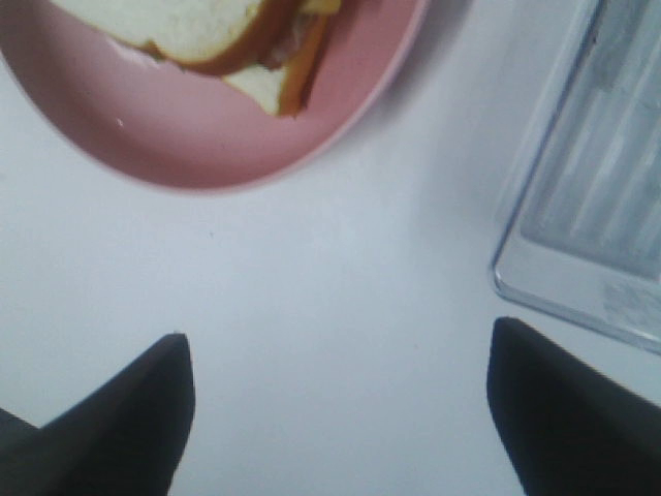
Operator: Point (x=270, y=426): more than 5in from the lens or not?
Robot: yep
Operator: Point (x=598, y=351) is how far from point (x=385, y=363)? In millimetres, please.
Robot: roughly 90mm
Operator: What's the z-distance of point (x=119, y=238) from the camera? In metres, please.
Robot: roughly 0.281m
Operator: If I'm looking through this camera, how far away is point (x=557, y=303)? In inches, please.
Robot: roughly 8.4in
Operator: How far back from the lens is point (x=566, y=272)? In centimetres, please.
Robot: roughly 20.8cm
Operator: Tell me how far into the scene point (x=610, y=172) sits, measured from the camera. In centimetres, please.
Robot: roughly 19.3cm
